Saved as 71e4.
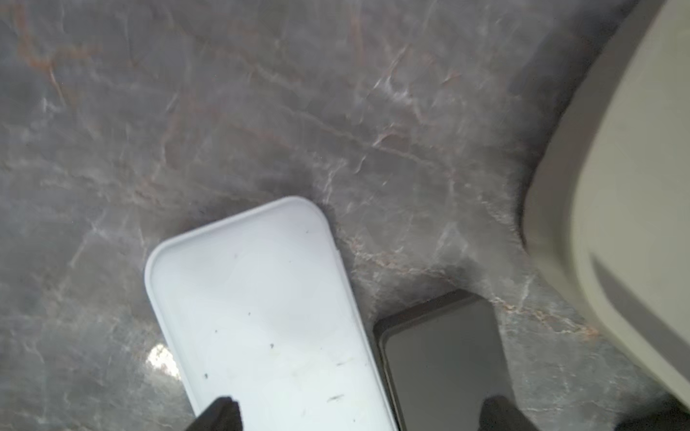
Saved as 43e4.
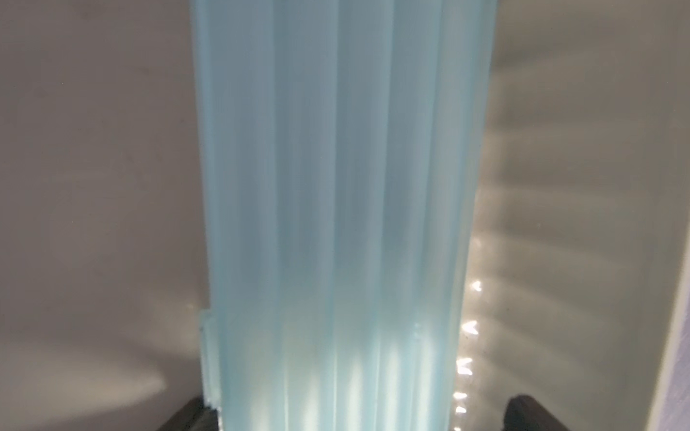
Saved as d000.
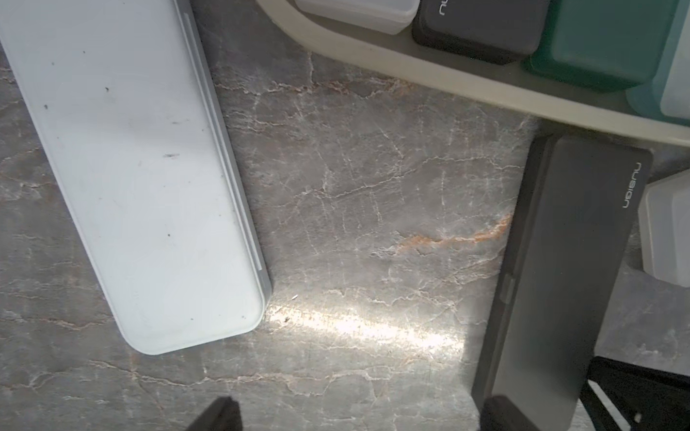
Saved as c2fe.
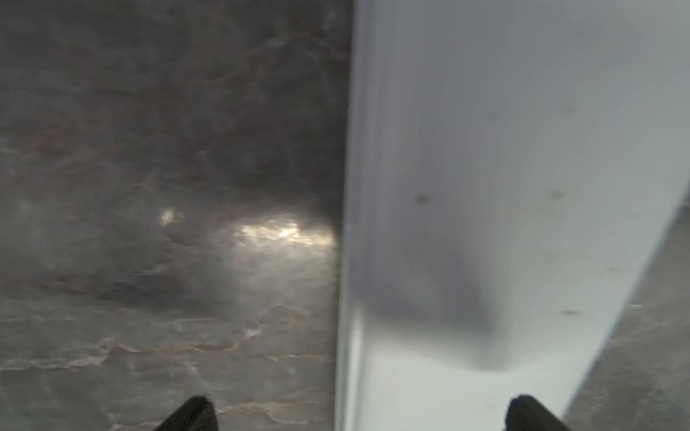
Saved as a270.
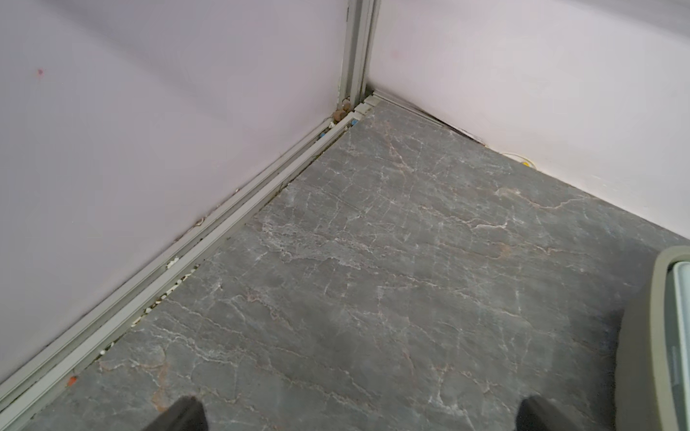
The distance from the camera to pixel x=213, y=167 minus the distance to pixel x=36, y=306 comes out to 3.9 inches.
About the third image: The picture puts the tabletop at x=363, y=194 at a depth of 8.7 inches.
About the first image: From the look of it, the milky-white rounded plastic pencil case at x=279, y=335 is 6.5 inches from the camera.
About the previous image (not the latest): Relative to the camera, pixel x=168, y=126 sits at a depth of 3.4 inches.
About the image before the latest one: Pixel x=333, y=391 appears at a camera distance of 5.6 inches.
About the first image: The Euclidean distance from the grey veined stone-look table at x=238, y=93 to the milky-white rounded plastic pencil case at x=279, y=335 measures 4.9 inches.
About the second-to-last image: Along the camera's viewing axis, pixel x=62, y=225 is 3.7 inches out.
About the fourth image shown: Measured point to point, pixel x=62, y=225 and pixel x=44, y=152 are 0.8 inches apart.
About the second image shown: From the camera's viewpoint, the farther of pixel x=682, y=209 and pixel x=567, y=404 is pixel x=567, y=404.
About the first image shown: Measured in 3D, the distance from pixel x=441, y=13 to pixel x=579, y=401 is 10.5 inches.
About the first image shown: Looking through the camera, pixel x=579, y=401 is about 8.9 inches away.
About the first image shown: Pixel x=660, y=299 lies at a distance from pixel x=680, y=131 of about 4.6 inches.
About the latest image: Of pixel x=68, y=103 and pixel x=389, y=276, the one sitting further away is pixel x=389, y=276.
